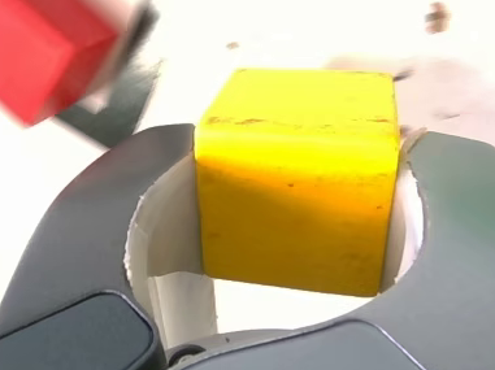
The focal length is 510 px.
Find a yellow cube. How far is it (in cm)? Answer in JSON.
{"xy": [295, 151], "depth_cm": 9.2}
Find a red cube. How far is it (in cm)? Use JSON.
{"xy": [30, 37], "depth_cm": 17.1}
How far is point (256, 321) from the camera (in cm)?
25.1
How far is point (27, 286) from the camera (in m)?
0.076
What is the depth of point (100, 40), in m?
0.188
